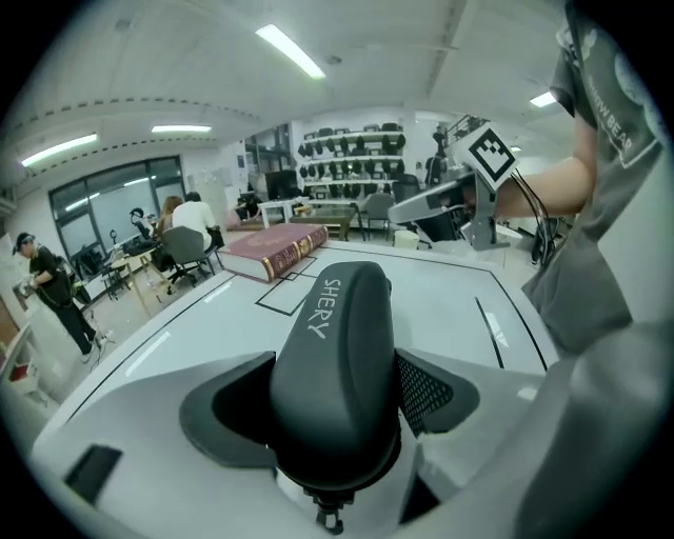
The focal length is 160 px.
<question>What's the depth of the spot at 410,146 in this frame?</question>
<answer>2.20 meters</answer>
<question>The spot at 268,237 — depth?</question>
<answer>0.34 meters</answer>
<question>Depth to the spot at 283,196, please.</question>
<answer>2.46 meters</answer>
